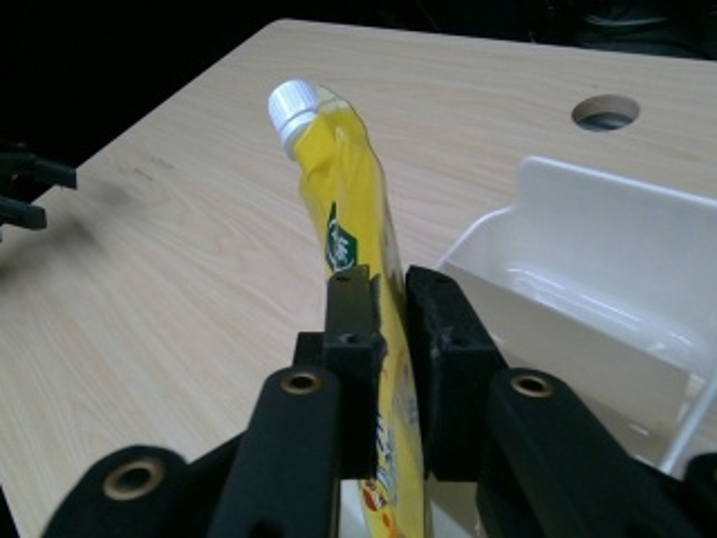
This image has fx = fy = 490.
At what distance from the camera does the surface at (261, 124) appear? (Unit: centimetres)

~55.1 cm.

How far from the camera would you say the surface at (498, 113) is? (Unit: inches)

~17.5 in.

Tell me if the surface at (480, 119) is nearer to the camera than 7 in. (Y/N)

N.

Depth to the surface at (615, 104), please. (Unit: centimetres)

~42.0 cm.

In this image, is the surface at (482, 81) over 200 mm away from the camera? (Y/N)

Y.

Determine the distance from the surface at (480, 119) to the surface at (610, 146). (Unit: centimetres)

~11.4 cm.

